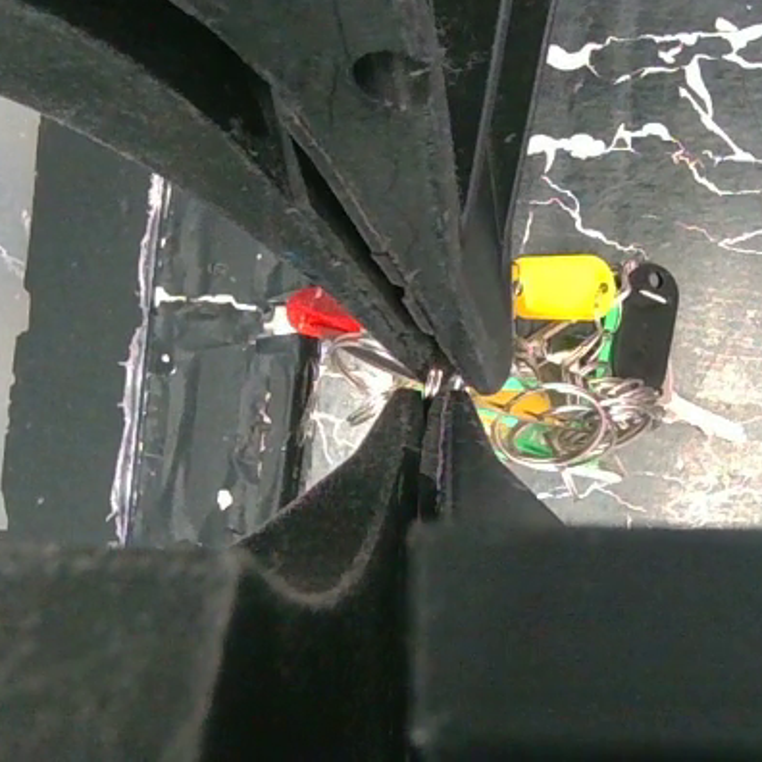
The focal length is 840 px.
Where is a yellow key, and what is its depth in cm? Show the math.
Position in the image: (558, 281)
Opposite edges: (563, 256), (563, 320)
Apparent size = 320 - 256 = 64 px
Actual size ≈ 2.3 cm
Distance = focal length × actual size / apparent size = 840 × 2.3 / 64 = 30.2 cm
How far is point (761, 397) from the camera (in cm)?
29.7
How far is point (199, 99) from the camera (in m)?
0.09
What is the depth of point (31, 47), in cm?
7.7
